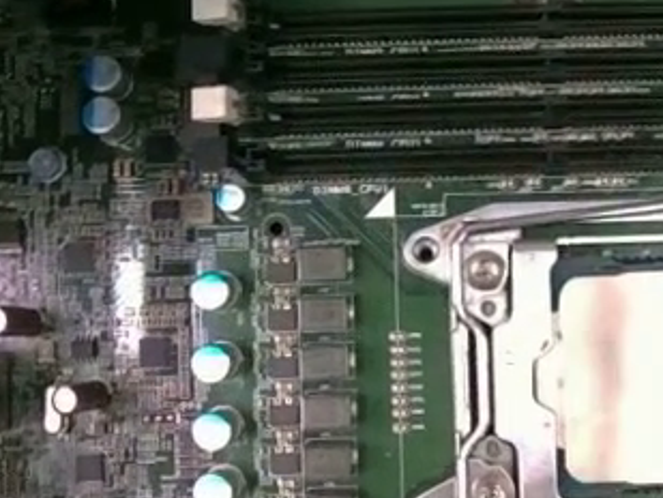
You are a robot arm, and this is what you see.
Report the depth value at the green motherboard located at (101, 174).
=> Approximately 19.7 cm.
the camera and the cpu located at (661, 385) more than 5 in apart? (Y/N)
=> Y
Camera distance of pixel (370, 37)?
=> Approximately 18.9 cm.
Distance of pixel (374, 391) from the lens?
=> 18.5 cm or so.
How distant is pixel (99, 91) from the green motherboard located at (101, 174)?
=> My estimate is 1.9 cm.
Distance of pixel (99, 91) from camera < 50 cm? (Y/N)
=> Y
